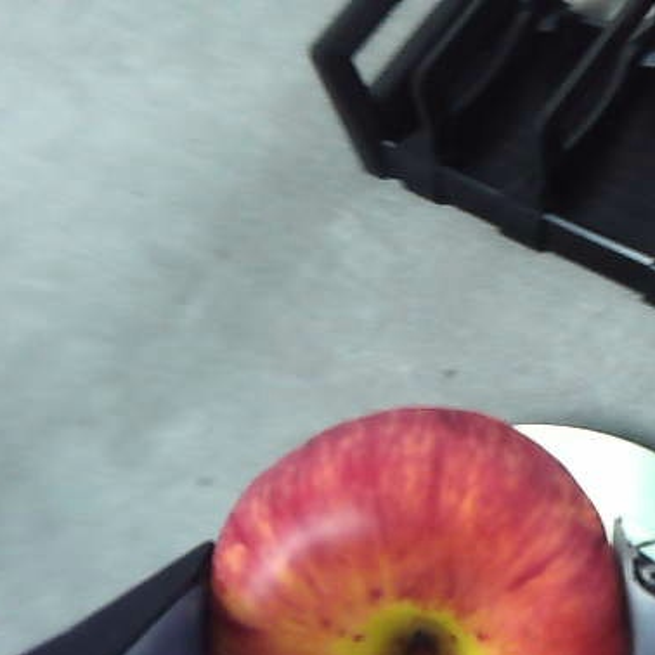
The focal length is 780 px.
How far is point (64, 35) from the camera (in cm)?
51.1
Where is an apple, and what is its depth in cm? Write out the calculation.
Location: (416, 588)
Endpoints: (210, 623), (625, 615)
Apparent size = sqrt((625 - 210)^2 + (623 - 615)^2) = 415 px
True size ≈ 6.2 cm
Depth = focal length * true size / apparent size = 780 * 6.2 / 415 = 11.7 cm
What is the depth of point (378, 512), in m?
0.110
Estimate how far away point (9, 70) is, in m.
0.512
